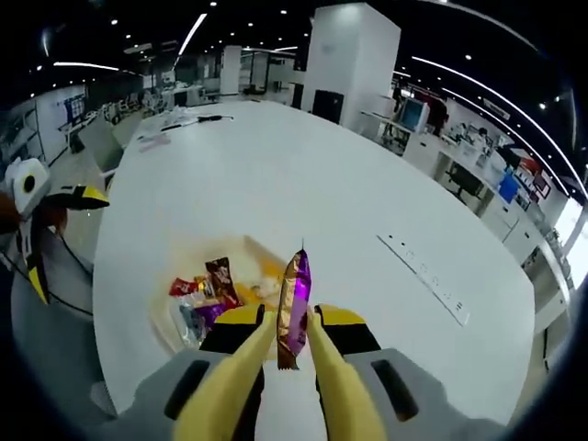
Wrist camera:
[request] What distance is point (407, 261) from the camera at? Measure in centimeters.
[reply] around 34.5 centimeters
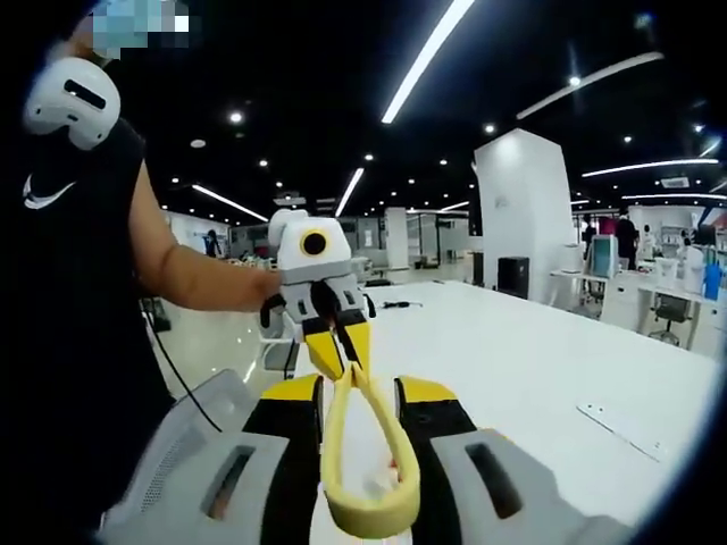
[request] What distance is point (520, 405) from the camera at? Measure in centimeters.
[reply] around 36.2 centimeters
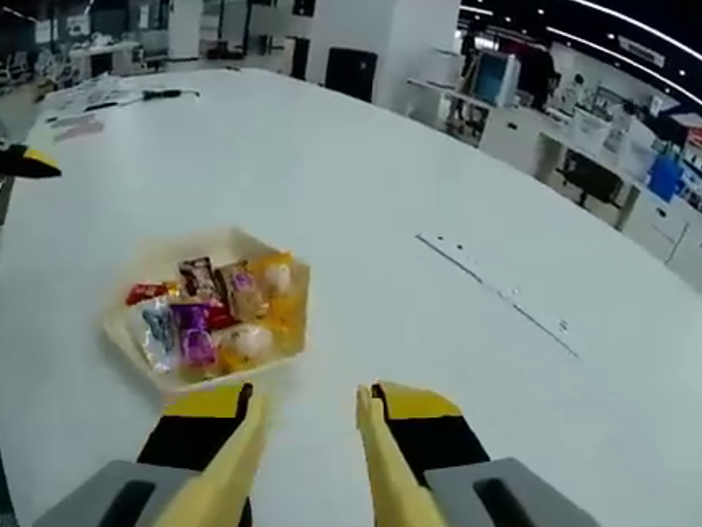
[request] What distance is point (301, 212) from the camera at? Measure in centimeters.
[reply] around 51.3 centimeters
